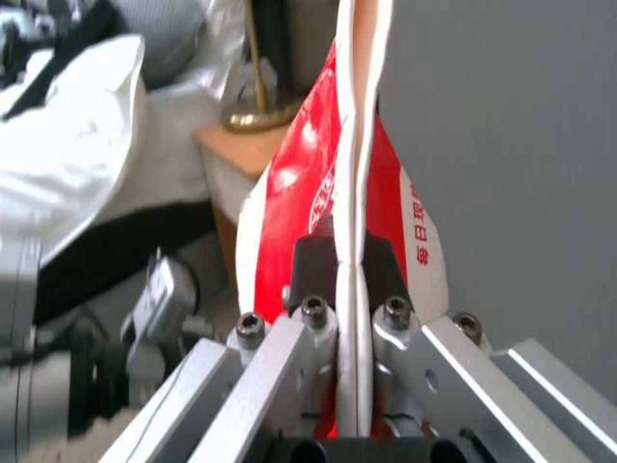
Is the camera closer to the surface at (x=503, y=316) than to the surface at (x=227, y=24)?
Yes.
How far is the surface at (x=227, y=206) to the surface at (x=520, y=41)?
660 millimetres.
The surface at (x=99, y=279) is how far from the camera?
839 millimetres.
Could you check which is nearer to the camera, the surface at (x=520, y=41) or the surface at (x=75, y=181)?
The surface at (x=520, y=41).
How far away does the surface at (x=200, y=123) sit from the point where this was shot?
879 millimetres.
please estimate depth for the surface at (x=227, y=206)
823 millimetres.
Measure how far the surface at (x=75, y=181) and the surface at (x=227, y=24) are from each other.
504 millimetres.
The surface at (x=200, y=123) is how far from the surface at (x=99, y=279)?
419 millimetres.
